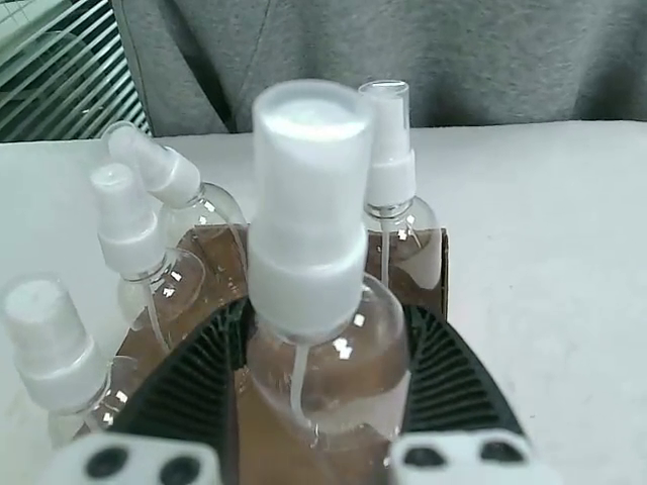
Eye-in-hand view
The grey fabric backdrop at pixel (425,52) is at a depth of 15 inches.
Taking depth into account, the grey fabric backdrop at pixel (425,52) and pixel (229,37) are 7 inches apart.
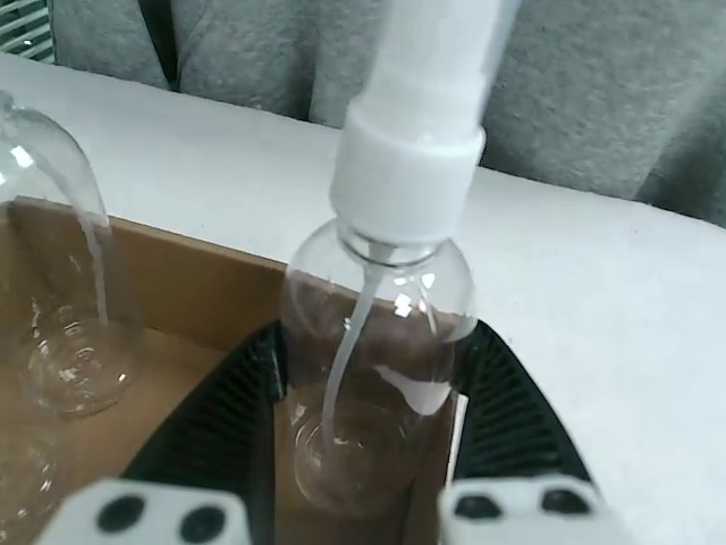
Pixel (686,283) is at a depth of 11 inches.
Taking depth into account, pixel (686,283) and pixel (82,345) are 12 inches apart.
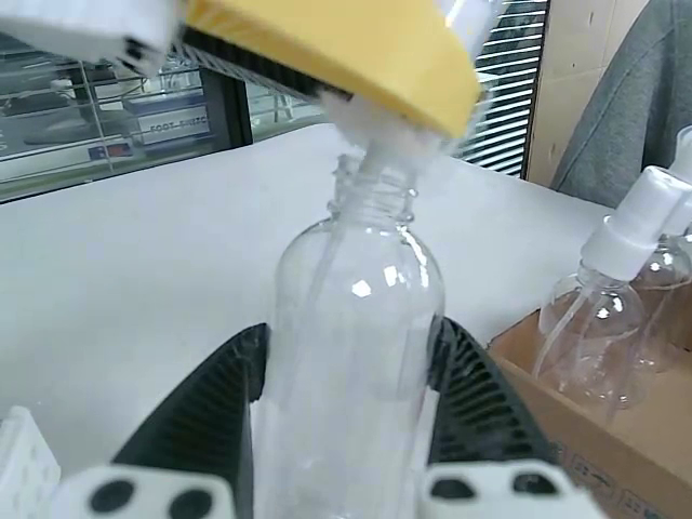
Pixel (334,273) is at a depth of 4 inches.
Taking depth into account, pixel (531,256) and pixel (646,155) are 7 inches apart.
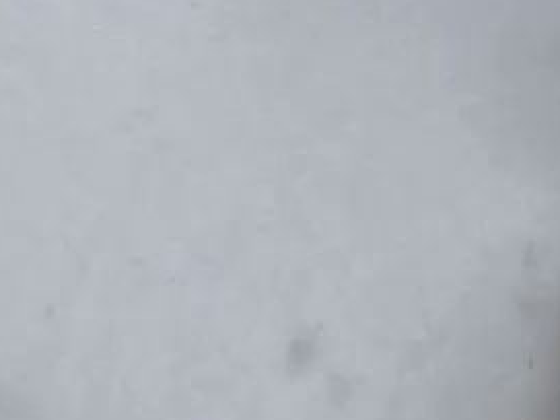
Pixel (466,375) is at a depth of 9 inches.
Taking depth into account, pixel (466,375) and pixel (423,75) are 4 inches apart.
